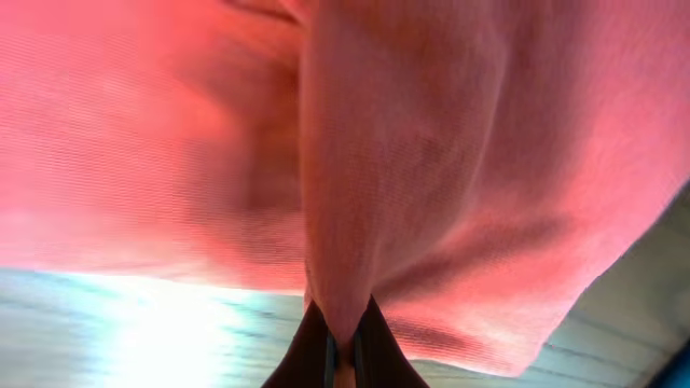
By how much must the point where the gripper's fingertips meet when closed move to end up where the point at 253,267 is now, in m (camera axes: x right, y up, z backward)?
(-0.031, 0.008, -0.031)

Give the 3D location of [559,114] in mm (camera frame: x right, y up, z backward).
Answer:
(84, 30, -135)

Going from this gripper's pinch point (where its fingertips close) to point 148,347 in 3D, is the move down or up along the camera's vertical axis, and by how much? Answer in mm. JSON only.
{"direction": "down", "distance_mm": 28}

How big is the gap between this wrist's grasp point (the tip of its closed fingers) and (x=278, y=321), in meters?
0.064

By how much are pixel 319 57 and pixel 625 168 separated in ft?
0.478

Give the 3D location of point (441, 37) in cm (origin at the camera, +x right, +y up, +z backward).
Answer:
(3.2, 4.9, -11.0)

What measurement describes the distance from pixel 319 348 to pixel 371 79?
78mm

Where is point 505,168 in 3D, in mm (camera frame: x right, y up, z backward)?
(63, 9, -135)

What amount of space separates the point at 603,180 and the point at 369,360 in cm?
14.6

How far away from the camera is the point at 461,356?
0.558ft

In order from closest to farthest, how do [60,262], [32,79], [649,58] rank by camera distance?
[32,79], [60,262], [649,58]

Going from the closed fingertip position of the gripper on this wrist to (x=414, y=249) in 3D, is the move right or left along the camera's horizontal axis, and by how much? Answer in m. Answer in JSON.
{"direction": "right", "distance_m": 0.028}

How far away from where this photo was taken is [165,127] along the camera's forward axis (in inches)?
4.10

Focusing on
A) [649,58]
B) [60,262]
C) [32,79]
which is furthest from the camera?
[649,58]

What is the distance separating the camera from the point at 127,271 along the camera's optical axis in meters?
0.120

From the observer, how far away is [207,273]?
0.125m

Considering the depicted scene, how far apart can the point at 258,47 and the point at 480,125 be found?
0.079 meters

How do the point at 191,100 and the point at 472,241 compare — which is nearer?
the point at 191,100

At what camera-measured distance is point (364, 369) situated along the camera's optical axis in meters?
0.061

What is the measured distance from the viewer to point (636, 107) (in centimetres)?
14.4

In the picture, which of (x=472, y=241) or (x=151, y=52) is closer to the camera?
(x=151, y=52)

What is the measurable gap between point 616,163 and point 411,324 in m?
0.114

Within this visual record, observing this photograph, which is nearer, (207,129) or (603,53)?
(207,129)

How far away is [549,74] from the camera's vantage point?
0.128 m

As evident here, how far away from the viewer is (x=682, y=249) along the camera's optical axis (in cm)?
20.1

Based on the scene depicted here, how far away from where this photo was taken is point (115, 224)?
11.0 centimetres
